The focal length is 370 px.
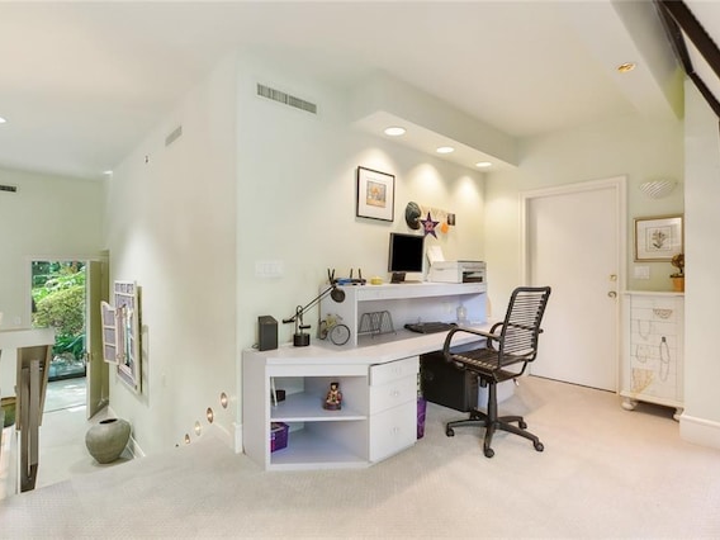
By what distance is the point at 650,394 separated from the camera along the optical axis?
116 inches

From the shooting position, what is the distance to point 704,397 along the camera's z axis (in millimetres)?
2467

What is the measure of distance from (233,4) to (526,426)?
3.32 m

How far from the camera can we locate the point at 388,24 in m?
2.18

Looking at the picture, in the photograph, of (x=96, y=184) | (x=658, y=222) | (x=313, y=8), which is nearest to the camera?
(x=313, y=8)

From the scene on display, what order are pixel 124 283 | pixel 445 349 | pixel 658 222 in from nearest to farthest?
1. pixel 445 349
2. pixel 658 222
3. pixel 124 283

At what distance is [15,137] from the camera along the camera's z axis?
4.11 meters

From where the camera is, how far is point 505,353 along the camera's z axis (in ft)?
8.00

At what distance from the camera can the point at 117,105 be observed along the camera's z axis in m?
3.37

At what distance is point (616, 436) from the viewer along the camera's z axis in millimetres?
2595

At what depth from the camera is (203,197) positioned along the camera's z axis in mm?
2897

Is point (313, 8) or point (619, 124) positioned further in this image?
point (619, 124)

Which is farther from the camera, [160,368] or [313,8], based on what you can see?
[160,368]

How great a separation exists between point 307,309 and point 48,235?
4981mm

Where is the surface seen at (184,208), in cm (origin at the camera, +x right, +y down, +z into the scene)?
(-147, -52, 322)

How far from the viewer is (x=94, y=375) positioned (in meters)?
5.60

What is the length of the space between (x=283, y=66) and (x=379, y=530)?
283 cm

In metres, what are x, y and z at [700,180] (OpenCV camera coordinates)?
(2.35, -0.62, 2.48)

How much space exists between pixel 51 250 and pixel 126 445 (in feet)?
10.4

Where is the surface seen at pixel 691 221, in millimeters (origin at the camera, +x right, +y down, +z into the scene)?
(2320, -342, 2518)

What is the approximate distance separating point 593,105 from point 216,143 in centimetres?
318

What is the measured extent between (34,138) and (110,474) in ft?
12.6

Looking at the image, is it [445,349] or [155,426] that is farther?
[155,426]
